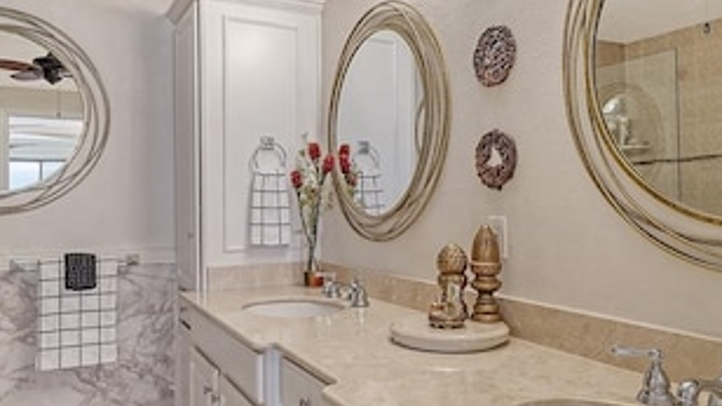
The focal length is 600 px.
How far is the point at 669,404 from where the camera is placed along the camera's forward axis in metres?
1.05

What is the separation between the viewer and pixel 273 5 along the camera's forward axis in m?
2.70

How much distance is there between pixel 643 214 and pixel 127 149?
2.38 meters

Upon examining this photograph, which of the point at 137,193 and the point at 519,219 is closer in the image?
the point at 519,219

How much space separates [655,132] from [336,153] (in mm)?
1529

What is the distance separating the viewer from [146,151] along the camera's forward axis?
293 cm

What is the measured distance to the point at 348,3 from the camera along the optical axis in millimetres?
2597

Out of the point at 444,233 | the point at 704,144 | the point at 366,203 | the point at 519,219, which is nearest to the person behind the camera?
the point at 704,144

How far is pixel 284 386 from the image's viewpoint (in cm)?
156

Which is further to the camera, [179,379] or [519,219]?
[179,379]

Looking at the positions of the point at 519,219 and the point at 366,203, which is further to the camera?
the point at 366,203

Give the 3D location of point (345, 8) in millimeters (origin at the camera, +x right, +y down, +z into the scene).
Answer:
(-64, -848, 2611)

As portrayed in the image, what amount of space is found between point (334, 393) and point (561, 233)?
0.70m

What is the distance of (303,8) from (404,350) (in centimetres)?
182

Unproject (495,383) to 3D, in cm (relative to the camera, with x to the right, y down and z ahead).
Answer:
(27, 37, 122)

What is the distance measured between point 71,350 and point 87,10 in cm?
155

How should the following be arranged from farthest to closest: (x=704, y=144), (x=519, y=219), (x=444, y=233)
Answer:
(x=444, y=233) → (x=519, y=219) → (x=704, y=144)

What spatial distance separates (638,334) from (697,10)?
0.67m

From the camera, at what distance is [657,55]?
4.12 feet

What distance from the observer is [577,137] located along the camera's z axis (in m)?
1.43

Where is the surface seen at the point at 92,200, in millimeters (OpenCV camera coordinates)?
(-1242, -13, 2817)

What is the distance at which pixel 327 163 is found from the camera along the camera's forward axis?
96.7 inches

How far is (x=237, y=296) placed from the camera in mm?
2427
